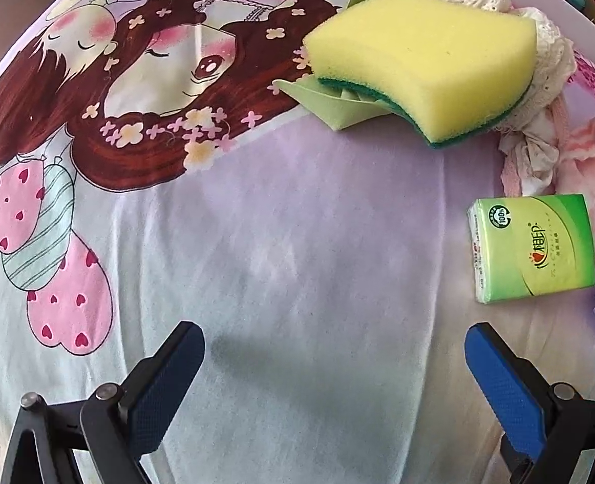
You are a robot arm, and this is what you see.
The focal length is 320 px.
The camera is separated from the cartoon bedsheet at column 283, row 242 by 13.6 centimeters.
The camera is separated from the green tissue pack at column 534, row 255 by 11.1 centimeters.
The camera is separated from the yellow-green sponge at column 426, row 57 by 9.0 centimeters.
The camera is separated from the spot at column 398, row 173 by 14.6 centimeters.
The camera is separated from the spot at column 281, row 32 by 17.0 centimeters.
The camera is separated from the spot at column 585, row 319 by 13.0 centimeters.
